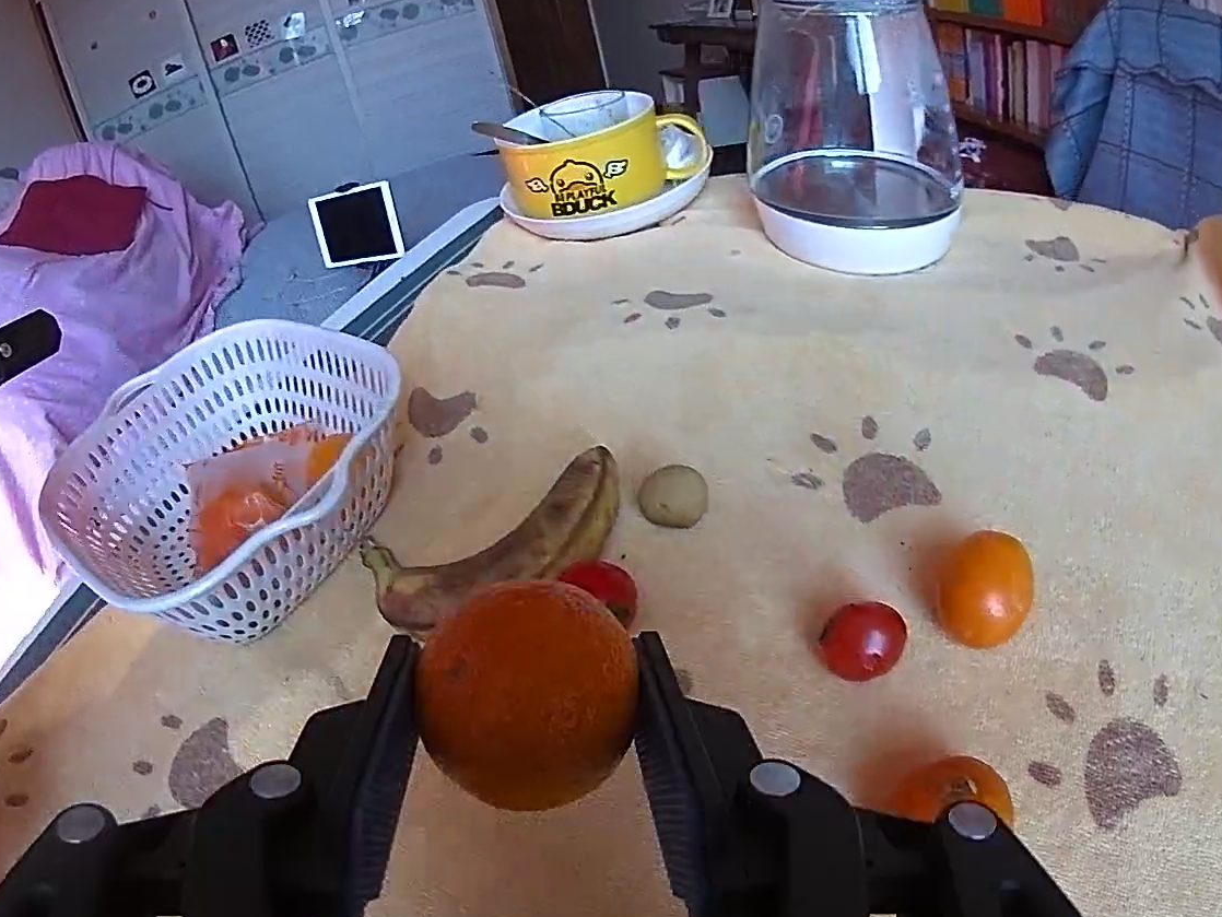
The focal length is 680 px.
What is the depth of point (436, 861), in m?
0.19
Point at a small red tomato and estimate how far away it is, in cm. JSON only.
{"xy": [867, 635], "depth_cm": 19.2}
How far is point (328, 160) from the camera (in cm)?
329.1
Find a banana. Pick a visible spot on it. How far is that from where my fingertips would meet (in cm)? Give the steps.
Where the fingertips would meet: pixel (529, 666), depth ≈ 12.9 cm
Banana: pixel (570, 526), depth ≈ 25.8 cm
Forward = object depth - fingertip depth = 25.8 - 12.9 = 12.9 cm
Right of the fingertips ≈ 1.7 cm
Down from the fingertips ≈ -1.9 cm
Straight-line distance = √(forward² + right² + down²) = √(12.9² + 1.7² + (-1.9)²) = 13.1 cm
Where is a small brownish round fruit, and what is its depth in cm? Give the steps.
Location: (527, 684)
Edges: (416, 695), (636, 695)
Span in pixels = 636 - 416 = 220 px
True span ≈ 3.3 cm
Distance = focal length · true span / span in pixels = 680 · 3.3 / 220 = 10.2 cm
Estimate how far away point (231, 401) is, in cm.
36.4
